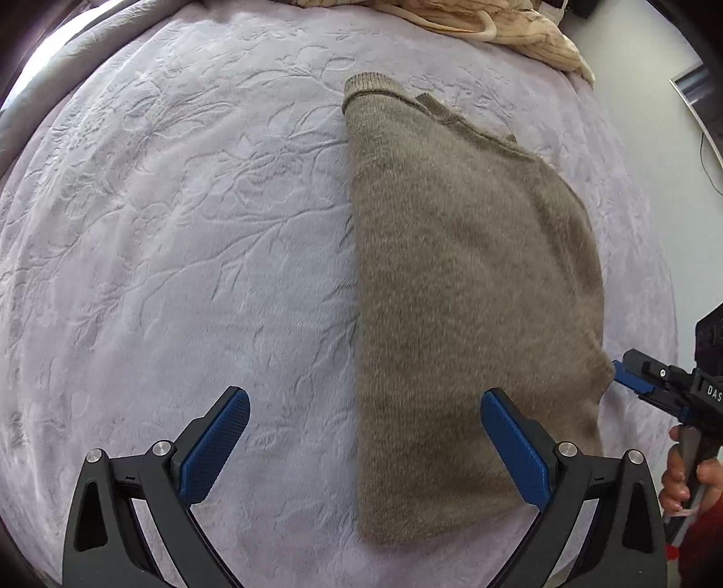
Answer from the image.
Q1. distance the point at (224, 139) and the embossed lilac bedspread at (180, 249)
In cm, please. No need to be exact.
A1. approx 8 cm

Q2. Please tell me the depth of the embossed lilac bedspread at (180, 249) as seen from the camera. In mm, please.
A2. Estimated at 134 mm.

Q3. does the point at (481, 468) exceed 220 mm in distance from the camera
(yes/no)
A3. no

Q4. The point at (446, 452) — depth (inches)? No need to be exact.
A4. Somewhere near 5 in.

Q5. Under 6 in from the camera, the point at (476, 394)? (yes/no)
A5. yes

